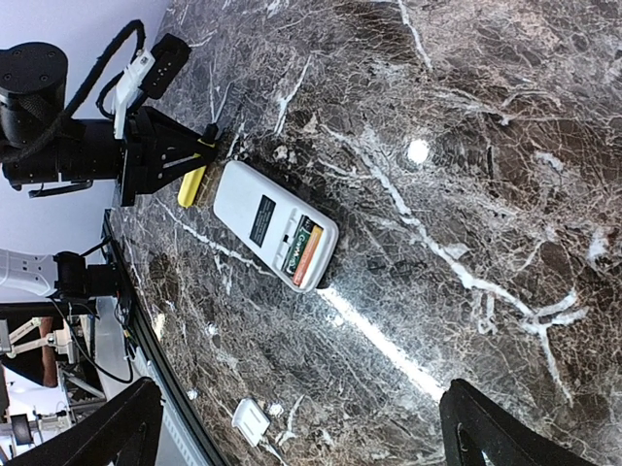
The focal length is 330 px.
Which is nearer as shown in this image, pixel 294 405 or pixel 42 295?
pixel 294 405

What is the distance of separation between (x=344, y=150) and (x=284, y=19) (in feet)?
0.511

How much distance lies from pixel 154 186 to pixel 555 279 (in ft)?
1.029

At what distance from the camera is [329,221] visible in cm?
21.2

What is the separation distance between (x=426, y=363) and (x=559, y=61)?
180mm

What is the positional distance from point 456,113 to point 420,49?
4.9 cm

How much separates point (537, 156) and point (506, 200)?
0.028m

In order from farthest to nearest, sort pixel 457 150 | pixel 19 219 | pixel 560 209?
1. pixel 19 219
2. pixel 457 150
3. pixel 560 209

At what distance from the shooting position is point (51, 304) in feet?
2.296

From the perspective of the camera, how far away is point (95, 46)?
49.3 centimetres

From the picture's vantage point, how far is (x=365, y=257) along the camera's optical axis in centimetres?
20.4

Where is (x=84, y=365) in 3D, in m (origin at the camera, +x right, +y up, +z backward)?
(-2.501, -1.515, -3.065)

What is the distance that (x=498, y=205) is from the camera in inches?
5.78

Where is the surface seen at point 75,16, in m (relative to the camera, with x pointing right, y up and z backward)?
(-0.431, 0.413, -0.439)

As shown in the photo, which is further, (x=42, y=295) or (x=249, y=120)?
(x=42, y=295)

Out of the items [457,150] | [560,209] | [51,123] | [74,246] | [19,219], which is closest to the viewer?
[560,209]

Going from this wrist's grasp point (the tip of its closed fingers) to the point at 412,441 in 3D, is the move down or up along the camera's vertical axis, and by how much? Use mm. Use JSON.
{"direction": "down", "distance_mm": 77}

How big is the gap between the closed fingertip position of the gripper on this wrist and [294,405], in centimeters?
17.4

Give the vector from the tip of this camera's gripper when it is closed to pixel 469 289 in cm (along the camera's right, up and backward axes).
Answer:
(8.7, 2.3, -6.3)

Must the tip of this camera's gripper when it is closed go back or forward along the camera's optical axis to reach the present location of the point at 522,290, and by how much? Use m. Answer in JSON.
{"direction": "forward", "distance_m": 0.043}

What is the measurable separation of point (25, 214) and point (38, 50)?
2.033 ft

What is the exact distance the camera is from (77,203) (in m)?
0.660

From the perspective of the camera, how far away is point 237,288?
299 millimetres

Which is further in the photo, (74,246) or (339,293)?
(74,246)

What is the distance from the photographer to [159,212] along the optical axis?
43.8 cm

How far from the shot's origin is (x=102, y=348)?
29.73 inches

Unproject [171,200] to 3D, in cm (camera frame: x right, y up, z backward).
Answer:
(-16.8, 4.3, -40.8)
